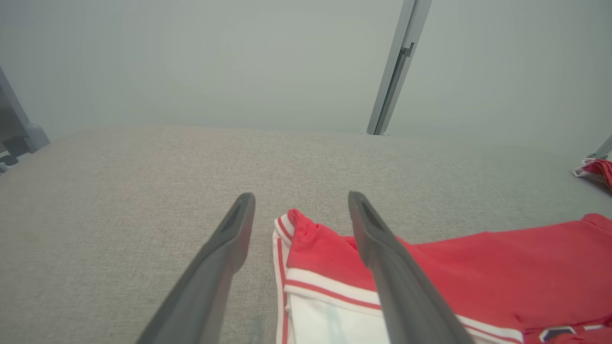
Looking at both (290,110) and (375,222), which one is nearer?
(375,222)

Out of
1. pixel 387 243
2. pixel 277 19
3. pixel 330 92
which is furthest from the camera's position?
pixel 330 92

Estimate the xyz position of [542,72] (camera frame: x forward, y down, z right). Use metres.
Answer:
(0.686, -0.341, 0.727)

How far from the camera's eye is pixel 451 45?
62.2 cm

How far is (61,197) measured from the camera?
236 mm

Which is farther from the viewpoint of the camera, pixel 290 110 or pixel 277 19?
pixel 290 110

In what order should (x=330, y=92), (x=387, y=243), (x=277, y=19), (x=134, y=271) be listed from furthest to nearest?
(x=330, y=92) → (x=277, y=19) → (x=134, y=271) → (x=387, y=243)

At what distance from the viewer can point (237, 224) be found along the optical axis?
0.272 feet

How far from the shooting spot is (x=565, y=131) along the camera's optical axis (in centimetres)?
82.6

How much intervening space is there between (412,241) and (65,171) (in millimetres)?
406

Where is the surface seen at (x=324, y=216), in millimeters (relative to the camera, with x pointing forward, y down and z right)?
(244, 35, 18)

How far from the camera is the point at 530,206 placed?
29.8 centimetres

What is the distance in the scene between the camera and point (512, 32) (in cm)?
61.1

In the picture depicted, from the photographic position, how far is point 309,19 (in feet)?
1.77

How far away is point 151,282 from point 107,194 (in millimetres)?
133

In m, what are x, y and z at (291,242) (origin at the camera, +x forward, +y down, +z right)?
(0.185, 0.047, -0.012)

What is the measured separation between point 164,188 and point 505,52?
2.960 ft

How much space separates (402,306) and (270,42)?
0.63 meters

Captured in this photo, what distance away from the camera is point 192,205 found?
239 millimetres

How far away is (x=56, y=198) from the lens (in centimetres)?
23.3

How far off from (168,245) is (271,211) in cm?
9.6

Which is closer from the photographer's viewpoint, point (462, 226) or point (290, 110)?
point (462, 226)

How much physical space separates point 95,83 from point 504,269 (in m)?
0.84
